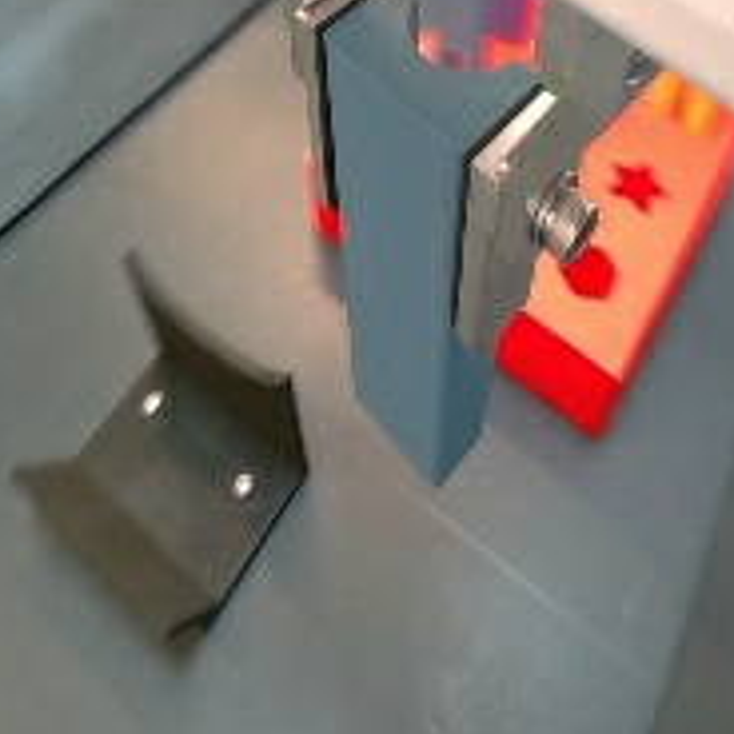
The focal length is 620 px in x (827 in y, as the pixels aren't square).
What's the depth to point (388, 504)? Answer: 14.1 inches
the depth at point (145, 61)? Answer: 21.0 inches
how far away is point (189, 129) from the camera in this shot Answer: 20.5 inches
